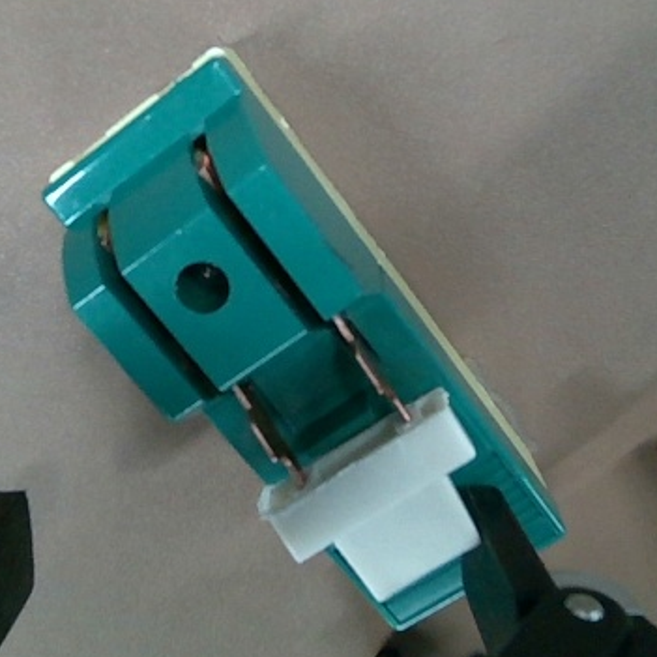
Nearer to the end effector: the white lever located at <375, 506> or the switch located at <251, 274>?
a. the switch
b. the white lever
b. the white lever
